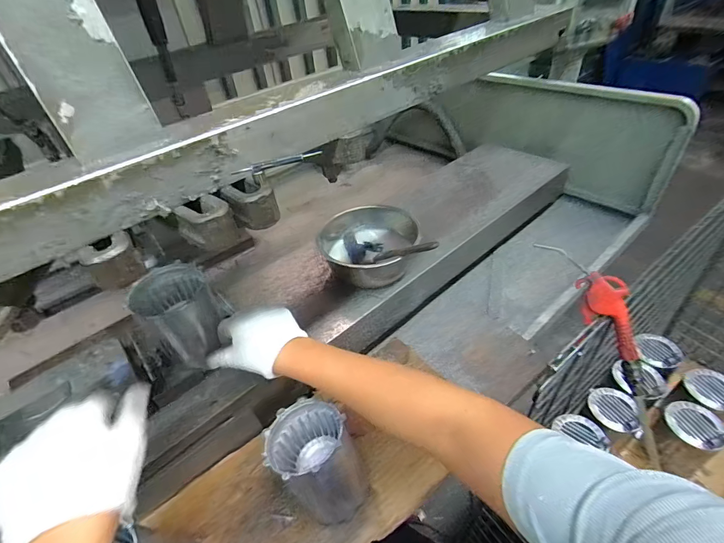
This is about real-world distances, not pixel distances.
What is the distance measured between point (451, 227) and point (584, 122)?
47.1 cm

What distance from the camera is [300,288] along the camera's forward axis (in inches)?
27.36

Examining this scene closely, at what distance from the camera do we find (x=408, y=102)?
364mm

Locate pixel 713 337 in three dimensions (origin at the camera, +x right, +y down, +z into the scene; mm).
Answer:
(1356, 256, 1402)

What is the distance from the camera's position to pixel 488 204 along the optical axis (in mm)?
833

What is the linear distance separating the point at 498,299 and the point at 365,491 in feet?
1.617

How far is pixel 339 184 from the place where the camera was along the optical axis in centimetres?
123.2

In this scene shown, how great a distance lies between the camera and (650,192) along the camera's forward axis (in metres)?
0.771

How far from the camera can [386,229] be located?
0.724 meters

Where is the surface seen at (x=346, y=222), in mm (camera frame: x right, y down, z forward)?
(-31, -102, 757)

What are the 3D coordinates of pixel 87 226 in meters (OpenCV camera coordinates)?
(-0.177, -0.029, 0.233)

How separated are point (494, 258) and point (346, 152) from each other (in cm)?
64.4

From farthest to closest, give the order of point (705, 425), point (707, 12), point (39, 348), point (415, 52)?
point (707, 12) > point (39, 348) > point (705, 425) > point (415, 52)

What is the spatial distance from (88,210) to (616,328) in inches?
25.79

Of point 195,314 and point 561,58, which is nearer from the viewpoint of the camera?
point 195,314

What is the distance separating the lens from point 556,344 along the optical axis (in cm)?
62.9

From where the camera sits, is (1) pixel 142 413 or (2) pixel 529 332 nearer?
(1) pixel 142 413

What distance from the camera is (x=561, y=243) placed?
0.898 m

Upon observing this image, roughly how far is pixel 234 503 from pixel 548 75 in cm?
113.5

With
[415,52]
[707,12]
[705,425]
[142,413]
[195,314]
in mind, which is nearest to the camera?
[142,413]

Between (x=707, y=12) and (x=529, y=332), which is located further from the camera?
(x=707, y=12)

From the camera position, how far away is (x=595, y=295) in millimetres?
537

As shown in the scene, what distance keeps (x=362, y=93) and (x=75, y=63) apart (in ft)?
0.666
